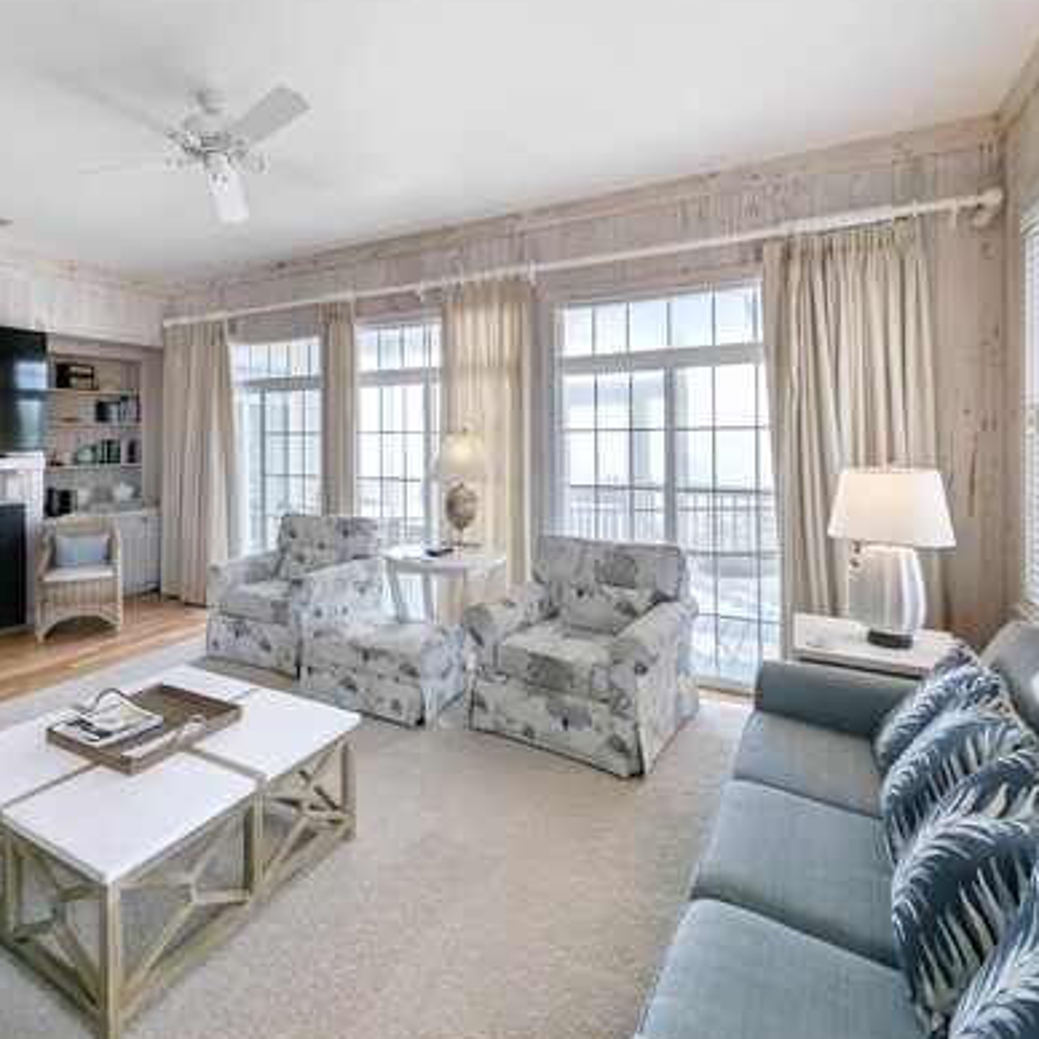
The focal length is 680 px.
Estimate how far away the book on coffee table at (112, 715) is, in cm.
216.4
